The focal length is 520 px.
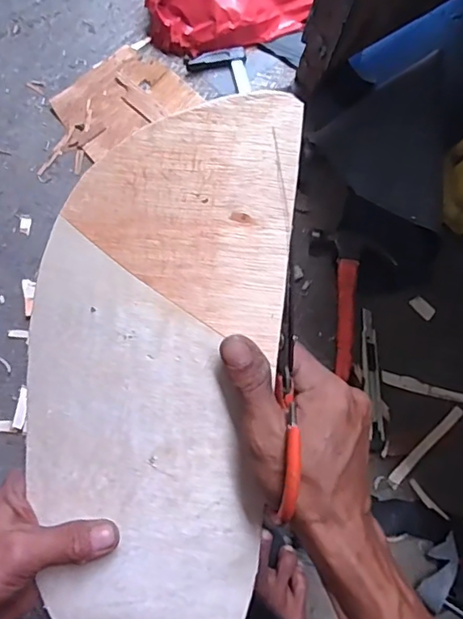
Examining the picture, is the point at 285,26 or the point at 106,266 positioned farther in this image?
the point at 285,26

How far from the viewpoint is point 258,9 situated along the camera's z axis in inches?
25.18

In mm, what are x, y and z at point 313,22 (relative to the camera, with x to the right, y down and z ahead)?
(91, -322, 572)

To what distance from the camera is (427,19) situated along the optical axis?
27.34 inches

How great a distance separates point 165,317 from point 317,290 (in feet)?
1.110

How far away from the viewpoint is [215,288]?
313 millimetres

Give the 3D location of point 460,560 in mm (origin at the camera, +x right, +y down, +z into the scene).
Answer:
(231, 253, 577)

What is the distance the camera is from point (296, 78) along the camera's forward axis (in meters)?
0.672

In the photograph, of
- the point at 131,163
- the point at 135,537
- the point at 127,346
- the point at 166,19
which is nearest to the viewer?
the point at 131,163

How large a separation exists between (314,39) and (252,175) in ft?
1.260

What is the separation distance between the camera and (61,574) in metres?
0.370

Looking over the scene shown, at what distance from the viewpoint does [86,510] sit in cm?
35.5

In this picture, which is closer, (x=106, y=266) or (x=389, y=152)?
(x=106, y=266)

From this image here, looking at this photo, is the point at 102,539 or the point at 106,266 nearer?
the point at 106,266

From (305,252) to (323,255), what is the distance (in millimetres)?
21

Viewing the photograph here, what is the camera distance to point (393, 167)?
631 millimetres

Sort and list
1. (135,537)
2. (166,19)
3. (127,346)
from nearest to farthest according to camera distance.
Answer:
(127,346) < (135,537) < (166,19)

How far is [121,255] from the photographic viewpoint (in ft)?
1.009

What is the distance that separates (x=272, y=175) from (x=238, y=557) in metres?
0.252

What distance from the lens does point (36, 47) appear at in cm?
65.1

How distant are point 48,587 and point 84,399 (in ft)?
0.475

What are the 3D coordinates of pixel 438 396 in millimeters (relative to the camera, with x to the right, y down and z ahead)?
(227, 93, 611)

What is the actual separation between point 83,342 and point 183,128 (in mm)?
142
